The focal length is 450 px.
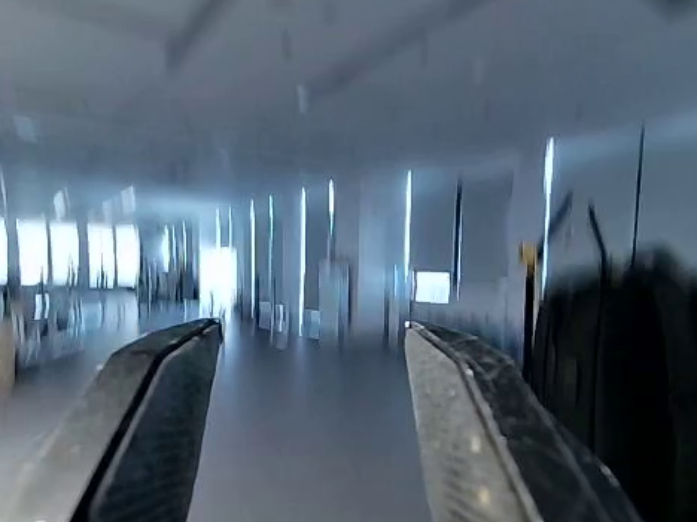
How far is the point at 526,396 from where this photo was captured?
0.06m

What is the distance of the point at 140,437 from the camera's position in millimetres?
56

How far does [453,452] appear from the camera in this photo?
0.214 ft

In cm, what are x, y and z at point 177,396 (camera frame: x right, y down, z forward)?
(-2.7, 2.2, 6.9)

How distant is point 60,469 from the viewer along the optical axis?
0.163 ft

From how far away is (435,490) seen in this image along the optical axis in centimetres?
7.1

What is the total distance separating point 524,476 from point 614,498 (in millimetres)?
11

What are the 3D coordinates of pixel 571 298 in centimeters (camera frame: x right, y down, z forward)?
(35.8, 6.2, 74.5)

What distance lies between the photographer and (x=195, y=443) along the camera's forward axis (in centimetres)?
7.5

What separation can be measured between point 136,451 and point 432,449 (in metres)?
0.05

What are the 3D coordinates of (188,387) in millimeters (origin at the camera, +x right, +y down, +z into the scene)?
(-27, 21, 73)

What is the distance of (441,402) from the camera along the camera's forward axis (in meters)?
0.07

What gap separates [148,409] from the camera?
0.06 m

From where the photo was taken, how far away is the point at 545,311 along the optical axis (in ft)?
2.52
